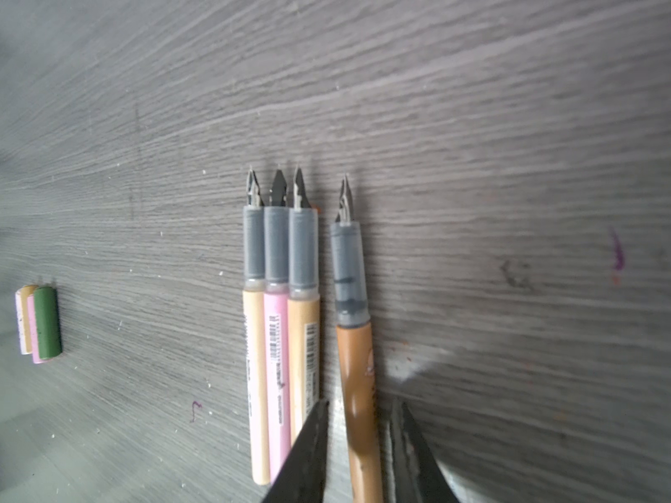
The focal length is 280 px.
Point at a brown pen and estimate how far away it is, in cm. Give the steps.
Pixel: (355, 350)
Edges: (337, 341), (371, 338)
Apparent size = √((371 − 337)² + (341 − 338)²) = 34 px
Physical size ≈ 1.1 cm
Distance from the camera = focal length × physical size ÷ apparent size = 280 × 1.1 ÷ 34 = 9.1 cm
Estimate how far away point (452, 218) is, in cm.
8.4
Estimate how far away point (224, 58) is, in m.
0.125
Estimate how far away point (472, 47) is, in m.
0.079
